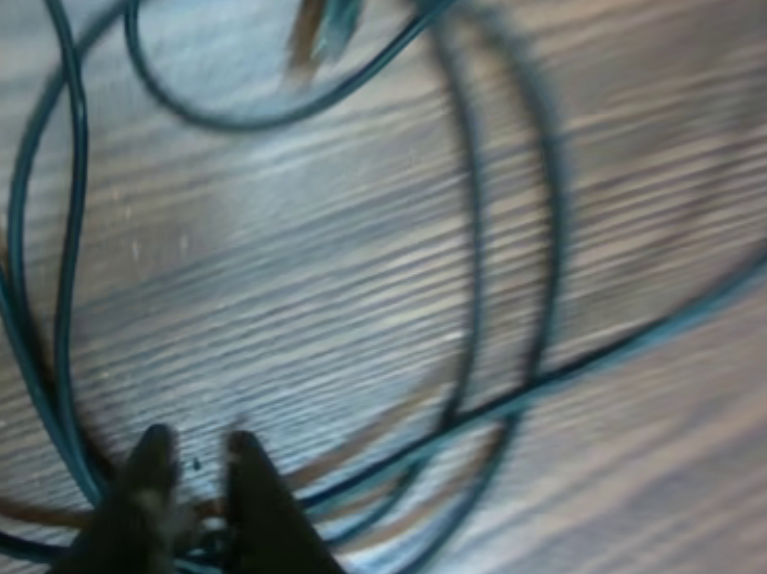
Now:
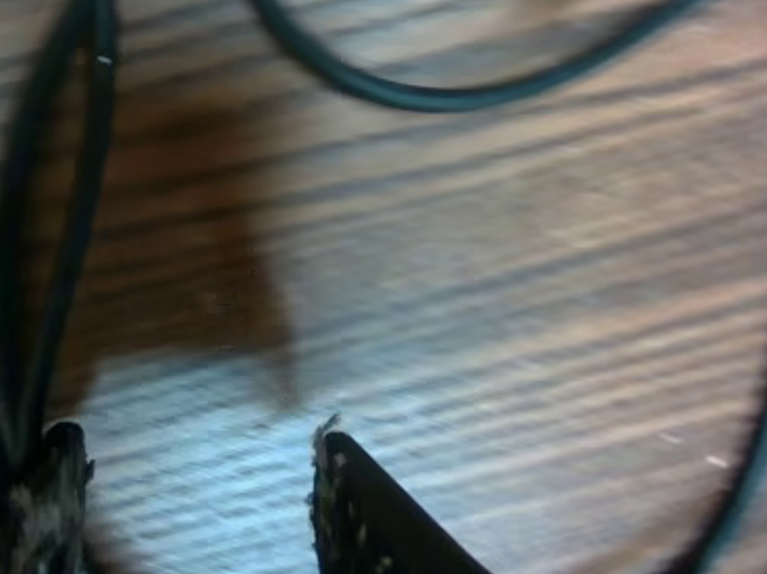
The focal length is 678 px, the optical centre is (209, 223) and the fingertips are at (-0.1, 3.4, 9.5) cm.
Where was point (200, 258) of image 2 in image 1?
[127, 225]
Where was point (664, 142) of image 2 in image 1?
[381, 142]
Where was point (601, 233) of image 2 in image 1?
[355, 197]
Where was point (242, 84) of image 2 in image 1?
[143, 124]
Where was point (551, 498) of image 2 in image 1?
[356, 367]
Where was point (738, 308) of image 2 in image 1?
[443, 238]
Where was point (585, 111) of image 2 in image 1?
[332, 128]
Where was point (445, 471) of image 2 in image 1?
[287, 352]
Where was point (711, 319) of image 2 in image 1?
[429, 246]
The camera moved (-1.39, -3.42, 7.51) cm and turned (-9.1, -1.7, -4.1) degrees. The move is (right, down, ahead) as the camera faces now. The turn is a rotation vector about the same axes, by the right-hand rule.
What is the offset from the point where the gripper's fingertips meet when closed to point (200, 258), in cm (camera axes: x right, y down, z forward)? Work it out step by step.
Match in image 1: (127, 225)
Lens distortion: small
Corrected for the turn = (127, 225) rotated by (9.1, 1.7, 4.1) degrees = (150, 111)
Parallax in y = 111 − 258 = -147 px
Pixels from centre = 111 − 223 = -112 px
Depth = (focal length × move down − pixels from centre × move ahead) / parallax = (678 × (-3.42) − (-112) × 7.51) / (-147) = (-2318.76 − (-841.12)) / (-147) = -1477.64 / (-147) = 10.1 cm
Right of the camera = (x − centre x) × depth / focal length = (200 − 209) × 10.1 / 678 = -0.1 cm
Down from the camera = (y − centre y) × depth / focal length = (258 − 223) × 10.1 / 678 = 0.5 cm
From the fingertips = (right, down, depth) − fingertips = (-0.1, 0.5, 10.1) − (-0.1, 3.4, 9.5) = (0.0, -2.9, 0.6) cm
Between the fingers? no
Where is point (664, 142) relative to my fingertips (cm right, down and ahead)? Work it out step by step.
Match in image 1: (381, 142)
Lens distortion: small
Corrected for the turn = (381, 142) rotated by (9.1, 1.7, 4.1) degrees = (418, 43)
Parallax in x = 418 − 664 = -246 px
Pixels from centre = 418 − 209 = 209 px
Depth = (focal length × move right − pixels from centre × move ahead) / parallax = (678 × (-1.39) − 209 × 7.51) / (-246) = (-942.42 − 1569.59) / (-246) = -2512.01 / (-246) = 10.2 cm
Right of the camera = (x − centre x) × depth / focal length = (664 − 209) × 10.2 / 678 = 6.8 cm
Down from the camera = (y − centre y) × depth / focal length = (142 − 223) × 10.2 / 678 = -1.2 cm
From the fingertips = (right, down, depth) − fingertips = (6.8, -1.2, 10.2) − (-0.1, 3.4, 9.5) = (6.9, -4.6, 0.7) cm
Between the fingers? no
